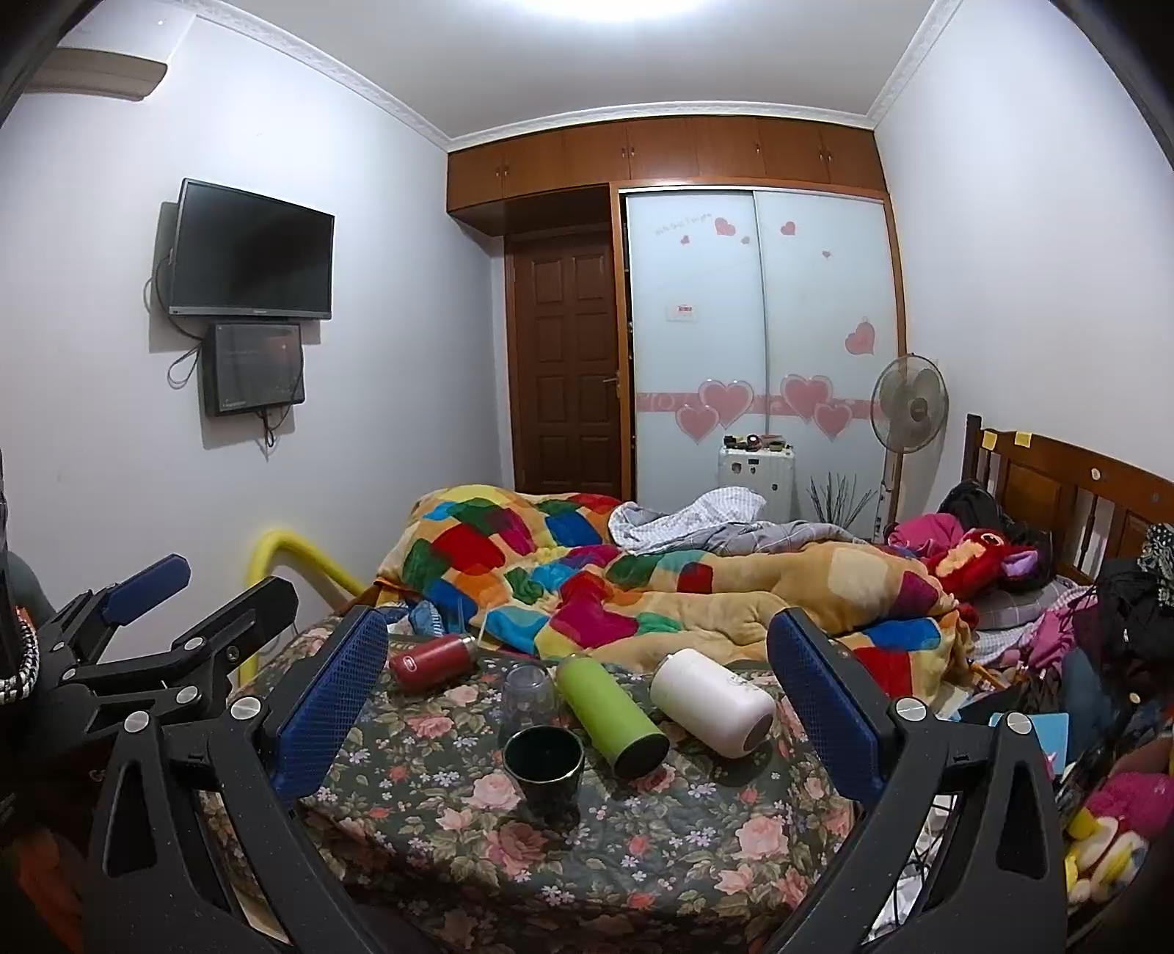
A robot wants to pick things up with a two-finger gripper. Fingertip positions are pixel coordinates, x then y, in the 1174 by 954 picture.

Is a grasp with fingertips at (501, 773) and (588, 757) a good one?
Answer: Yes

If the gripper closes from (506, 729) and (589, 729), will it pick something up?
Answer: No

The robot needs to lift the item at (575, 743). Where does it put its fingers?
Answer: [[499, 777], [594, 763]]

